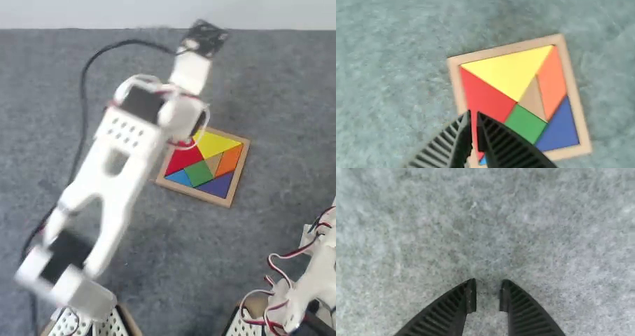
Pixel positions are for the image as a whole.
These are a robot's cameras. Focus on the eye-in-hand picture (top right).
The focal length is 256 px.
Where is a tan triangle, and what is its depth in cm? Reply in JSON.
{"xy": [533, 102], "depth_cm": 24.3}
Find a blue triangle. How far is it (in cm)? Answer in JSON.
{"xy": [560, 129], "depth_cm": 24.5}
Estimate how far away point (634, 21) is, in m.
0.258
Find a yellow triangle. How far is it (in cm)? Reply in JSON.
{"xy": [506, 70], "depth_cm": 24.1}
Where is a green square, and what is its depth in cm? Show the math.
Position in the image: (525, 122)
Edge pixels: (511, 113), (540, 134)
Apparent size = sqrt((540 - 511)**2 + (134 - 113)**2) = 36 px
Real size ~ 3.4 cm
Distance = focal length * real size / apparent size = 256 * 3.4 / 36 = 24.2 cm
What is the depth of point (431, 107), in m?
0.250
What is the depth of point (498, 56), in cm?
24.3
